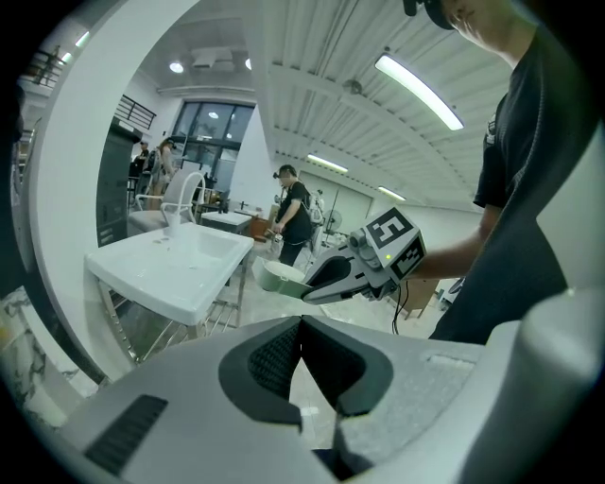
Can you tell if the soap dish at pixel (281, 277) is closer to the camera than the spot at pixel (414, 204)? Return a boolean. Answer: True
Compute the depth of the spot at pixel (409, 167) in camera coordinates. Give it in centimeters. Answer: The camera is 273.6 cm from the spot at pixel (409, 167).
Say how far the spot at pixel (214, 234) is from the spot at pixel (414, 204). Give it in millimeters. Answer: Just about 6358 mm.
